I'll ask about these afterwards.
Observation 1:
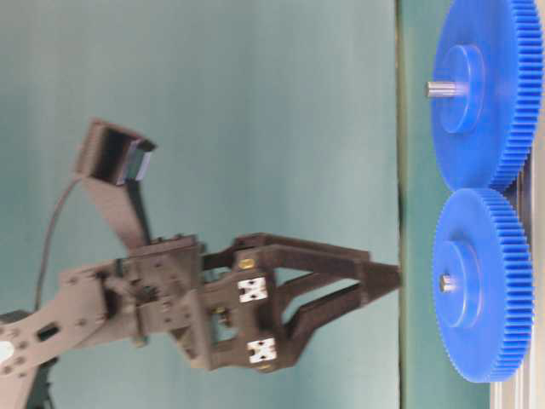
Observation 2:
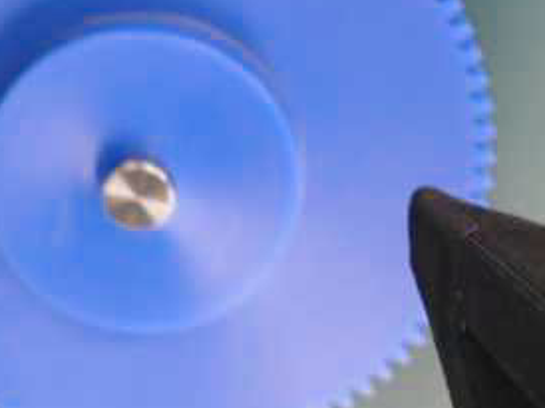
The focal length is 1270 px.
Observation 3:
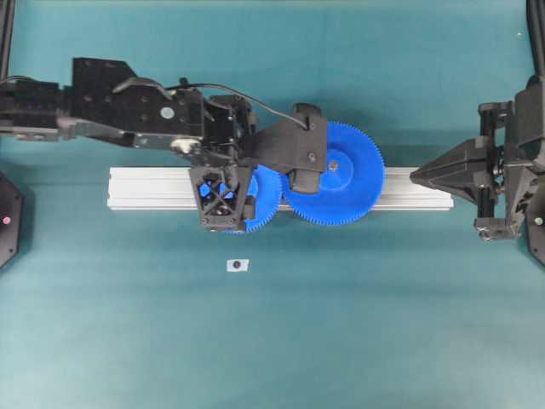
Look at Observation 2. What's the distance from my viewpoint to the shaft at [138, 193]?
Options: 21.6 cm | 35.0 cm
21.6 cm
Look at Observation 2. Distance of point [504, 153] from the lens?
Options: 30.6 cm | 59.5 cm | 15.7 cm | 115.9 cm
30.6 cm
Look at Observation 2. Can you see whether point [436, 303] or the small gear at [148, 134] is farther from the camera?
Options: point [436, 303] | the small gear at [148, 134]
the small gear at [148, 134]
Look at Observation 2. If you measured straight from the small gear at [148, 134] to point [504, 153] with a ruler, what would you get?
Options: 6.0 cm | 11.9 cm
11.9 cm
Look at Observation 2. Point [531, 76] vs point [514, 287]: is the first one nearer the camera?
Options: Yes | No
No
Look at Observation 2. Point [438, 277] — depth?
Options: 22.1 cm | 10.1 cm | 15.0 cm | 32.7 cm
15.0 cm
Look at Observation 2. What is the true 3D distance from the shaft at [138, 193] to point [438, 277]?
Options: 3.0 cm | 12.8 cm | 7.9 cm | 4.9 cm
7.9 cm
